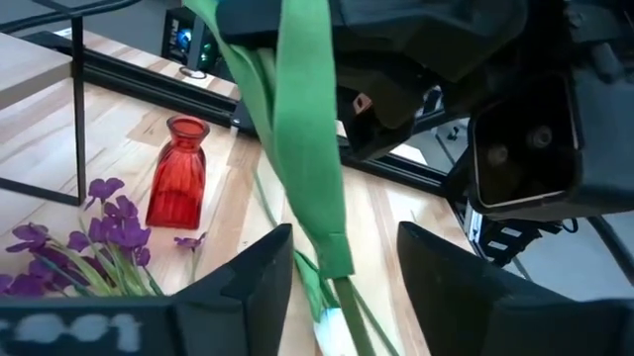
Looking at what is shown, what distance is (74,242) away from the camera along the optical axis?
0.820 feet

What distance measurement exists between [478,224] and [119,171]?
0.543 m

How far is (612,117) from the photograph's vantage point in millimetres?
101

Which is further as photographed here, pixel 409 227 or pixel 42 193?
pixel 42 193

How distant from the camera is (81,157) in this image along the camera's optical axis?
0.284 metres

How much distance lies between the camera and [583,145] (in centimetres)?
9.9

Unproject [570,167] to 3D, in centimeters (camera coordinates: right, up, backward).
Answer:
(8.0, 0.4, -10.0)

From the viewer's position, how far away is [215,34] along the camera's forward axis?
9.3cm

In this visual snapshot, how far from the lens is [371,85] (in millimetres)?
125

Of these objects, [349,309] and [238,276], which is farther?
[349,309]

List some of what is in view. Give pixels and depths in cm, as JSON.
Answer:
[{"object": "red vase", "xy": [178, 173], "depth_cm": 30.5}]

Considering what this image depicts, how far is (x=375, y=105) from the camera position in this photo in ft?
0.449

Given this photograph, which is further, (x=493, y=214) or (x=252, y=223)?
(x=252, y=223)

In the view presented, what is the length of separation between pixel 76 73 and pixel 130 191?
0.471 ft

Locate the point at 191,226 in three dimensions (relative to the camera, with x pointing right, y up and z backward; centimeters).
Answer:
(-13.4, -4.8, -33.7)

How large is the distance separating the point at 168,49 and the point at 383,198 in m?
2.198

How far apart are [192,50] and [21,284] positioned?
1.931 metres

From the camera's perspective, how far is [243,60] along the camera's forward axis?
9.3 cm
